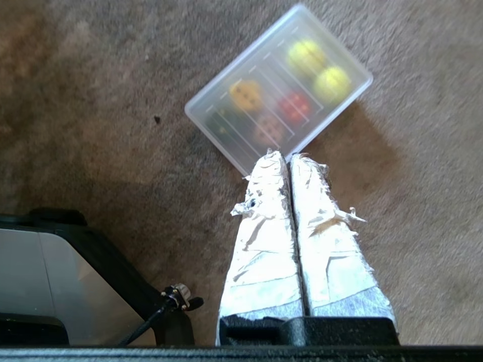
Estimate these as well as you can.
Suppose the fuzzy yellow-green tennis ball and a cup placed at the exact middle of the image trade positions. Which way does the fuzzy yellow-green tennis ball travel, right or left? left
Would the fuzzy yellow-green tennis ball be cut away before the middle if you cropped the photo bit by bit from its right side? yes
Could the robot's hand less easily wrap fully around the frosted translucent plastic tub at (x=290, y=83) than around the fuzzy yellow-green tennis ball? yes
